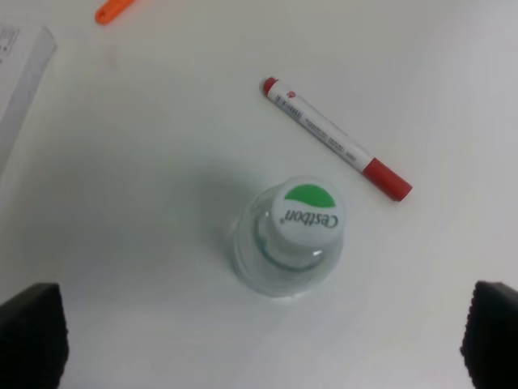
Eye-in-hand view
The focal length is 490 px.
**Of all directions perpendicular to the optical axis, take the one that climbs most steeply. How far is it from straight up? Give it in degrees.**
74 degrees.

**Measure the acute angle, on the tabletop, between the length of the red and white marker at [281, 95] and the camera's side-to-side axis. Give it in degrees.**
41 degrees.

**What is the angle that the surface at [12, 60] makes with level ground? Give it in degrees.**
2 degrees.

